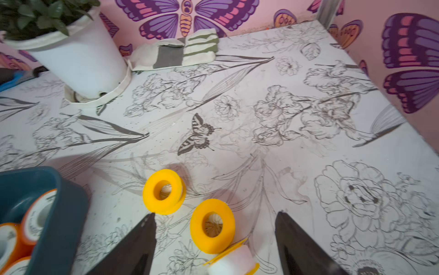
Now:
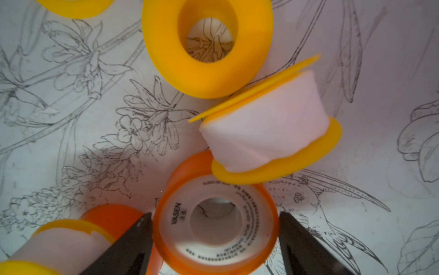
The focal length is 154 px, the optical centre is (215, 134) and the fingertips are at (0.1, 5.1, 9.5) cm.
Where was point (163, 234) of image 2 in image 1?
out of view
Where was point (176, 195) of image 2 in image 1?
out of view
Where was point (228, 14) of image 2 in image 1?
[220, 214]
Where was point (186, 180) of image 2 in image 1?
out of view
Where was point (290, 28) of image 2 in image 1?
[247, 217]
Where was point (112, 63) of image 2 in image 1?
[172, 233]
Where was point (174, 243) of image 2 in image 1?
out of view
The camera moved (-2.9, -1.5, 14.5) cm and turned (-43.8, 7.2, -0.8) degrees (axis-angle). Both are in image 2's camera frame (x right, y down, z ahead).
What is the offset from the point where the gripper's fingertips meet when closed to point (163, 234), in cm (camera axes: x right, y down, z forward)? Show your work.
Match in image 1: out of view, so can't triangulate
Depth by eye ≈ 8.6 cm
Right of the camera ≈ -2.9 cm
Down from the camera ≈ 5.2 cm
From the fingertips = (right, down, depth) - fingertips = (-2.9, 5.2, 8.6) - (0.1, 5.1, 9.5) = (-3.0, 0.1, -0.9) cm
Would the fingertips close on that exact spot? maybe
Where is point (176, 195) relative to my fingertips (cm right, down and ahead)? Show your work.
Match in image 1: out of view, so can't triangulate
Depth by eye ≈ 8.3 cm
Right of the camera ≈ -2.1 cm
Down from the camera ≈ 3.0 cm
From the fingertips = (right, down, depth) - fingertips = (-2.1, 3.0, 8.3) - (0.1, 5.1, 9.5) = (-2.2, -2.1, -1.2) cm
Would the fingertips close on that exact spot? no
